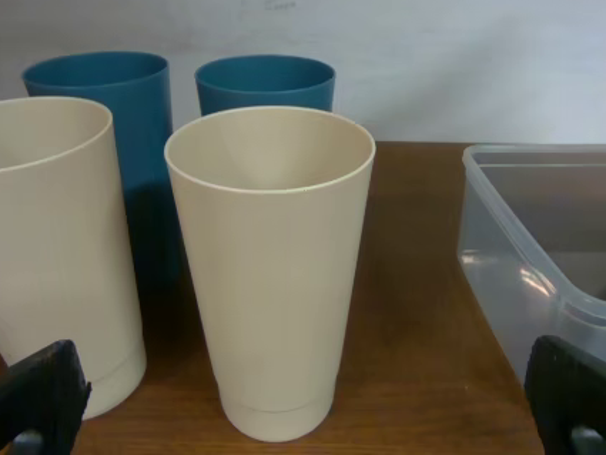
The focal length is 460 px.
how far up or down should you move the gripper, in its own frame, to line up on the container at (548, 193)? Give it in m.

For the arm to point straight at the container at (548, 193), its up/down shift in the end effector's frame is 0.093 metres down.

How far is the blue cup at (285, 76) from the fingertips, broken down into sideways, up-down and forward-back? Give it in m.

I'd say 0.018 metres left, 0.005 metres up and 0.266 metres forward.

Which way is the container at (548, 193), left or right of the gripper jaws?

Right.

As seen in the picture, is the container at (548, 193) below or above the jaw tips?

The container at (548, 193) appears above the jaw tips in the picture.

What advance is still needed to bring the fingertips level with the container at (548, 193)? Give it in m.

0.279 metres or so.

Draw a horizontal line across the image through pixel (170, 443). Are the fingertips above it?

Yes.

